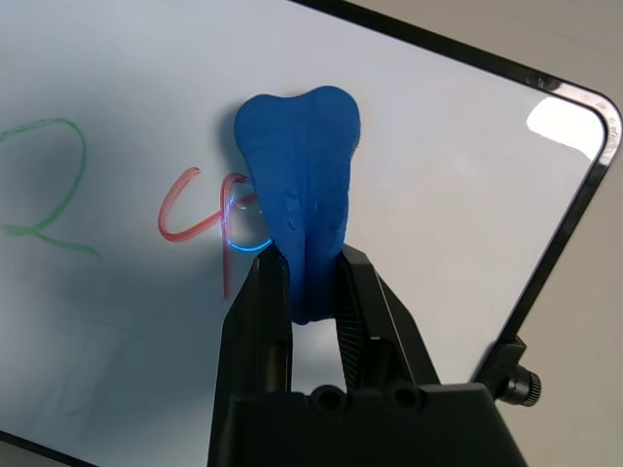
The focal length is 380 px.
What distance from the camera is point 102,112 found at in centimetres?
16.2

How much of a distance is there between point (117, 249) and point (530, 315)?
18.9 cm

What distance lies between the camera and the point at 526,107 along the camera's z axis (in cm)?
15.6

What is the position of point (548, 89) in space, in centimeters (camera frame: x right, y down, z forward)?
(9.9, -5.9, 15.5)

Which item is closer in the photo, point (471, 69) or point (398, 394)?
point (398, 394)

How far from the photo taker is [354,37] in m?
0.15

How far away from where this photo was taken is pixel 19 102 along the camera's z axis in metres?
0.16

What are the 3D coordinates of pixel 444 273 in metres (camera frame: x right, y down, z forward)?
(0.061, 0.018, 0.168)

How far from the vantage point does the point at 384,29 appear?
15.3cm

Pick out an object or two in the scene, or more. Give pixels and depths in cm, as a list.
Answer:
- faint green scrawl [84,158]: 16.6 cm
- eraser [299,165]: 11.9 cm
- red scrawl [178,236]: 17.1 cm

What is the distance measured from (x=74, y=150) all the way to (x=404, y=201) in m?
0.14

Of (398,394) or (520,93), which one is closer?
(398,394)

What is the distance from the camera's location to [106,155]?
0.543 ft

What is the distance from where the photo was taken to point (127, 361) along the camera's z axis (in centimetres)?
18.4

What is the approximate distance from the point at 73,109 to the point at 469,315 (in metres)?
0.20

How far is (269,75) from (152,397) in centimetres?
16.0

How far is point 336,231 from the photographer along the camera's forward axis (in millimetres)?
120
